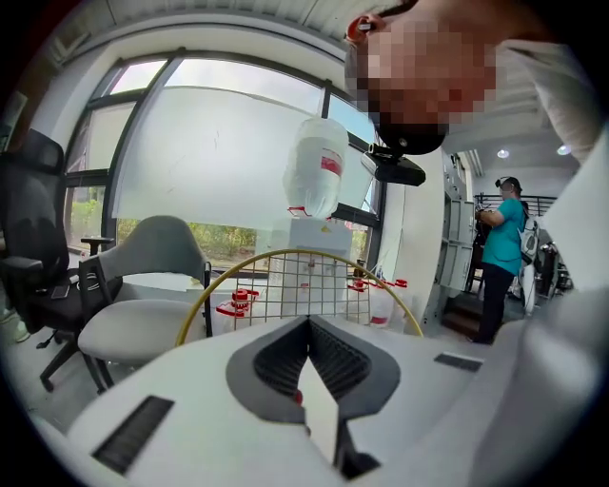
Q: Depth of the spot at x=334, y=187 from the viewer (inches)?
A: 23.4 in.
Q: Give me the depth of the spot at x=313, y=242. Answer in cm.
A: 52.0 cm.
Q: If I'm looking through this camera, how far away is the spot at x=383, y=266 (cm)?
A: 146.6 cm.
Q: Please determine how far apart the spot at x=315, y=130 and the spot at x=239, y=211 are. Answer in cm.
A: 79.7 cm.
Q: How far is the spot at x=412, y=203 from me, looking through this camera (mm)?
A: 1204 mm.
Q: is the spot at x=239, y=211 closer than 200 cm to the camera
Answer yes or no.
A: Yes.
